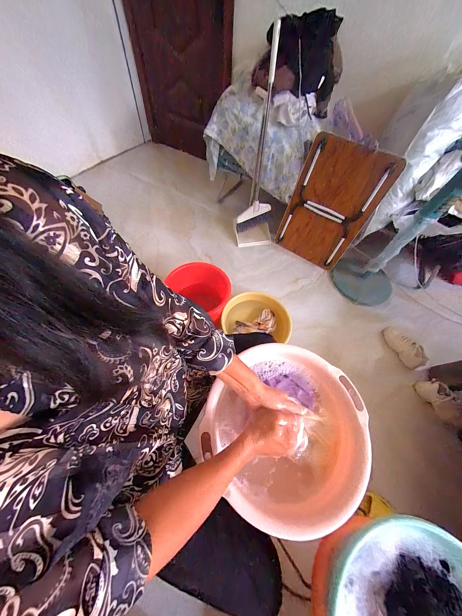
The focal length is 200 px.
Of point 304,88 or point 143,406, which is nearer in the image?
point 143,406

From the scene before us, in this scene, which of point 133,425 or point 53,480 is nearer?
point 53,480

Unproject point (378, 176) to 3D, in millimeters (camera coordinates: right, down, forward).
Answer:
(806, -720, 1087)

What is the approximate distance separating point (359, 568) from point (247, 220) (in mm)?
1534

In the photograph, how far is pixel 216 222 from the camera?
147.1 cm

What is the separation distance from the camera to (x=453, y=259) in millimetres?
1140

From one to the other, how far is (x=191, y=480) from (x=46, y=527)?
21.0cm

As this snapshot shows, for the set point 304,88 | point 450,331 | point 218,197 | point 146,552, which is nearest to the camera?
point 146,552

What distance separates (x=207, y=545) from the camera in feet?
1.399

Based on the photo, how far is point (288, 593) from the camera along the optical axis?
0.688 metres

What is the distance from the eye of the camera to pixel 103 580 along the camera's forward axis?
0.205m

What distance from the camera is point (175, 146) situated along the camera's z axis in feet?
5.865

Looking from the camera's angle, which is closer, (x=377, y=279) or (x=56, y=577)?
(x=56, y=577)

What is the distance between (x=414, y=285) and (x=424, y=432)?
93.3 cm

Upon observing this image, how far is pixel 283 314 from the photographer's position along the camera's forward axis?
109.7 centimetres

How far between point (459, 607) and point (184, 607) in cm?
84.9

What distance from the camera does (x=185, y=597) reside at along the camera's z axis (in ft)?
2.361

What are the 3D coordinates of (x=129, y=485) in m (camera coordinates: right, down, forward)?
(-0.179, 0.314, 0.351)

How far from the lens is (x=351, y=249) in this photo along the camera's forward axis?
1.342 m

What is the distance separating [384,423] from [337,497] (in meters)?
0.865

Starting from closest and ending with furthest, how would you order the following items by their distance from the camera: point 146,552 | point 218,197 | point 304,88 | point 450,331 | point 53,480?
1. point 53,480
2. point 146,552
3. point 304,88
4. point 450,331
5. point 218,197

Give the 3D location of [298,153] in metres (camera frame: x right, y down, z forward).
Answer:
(0.382, -0.879, 1.131)

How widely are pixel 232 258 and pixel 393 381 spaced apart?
1237mm
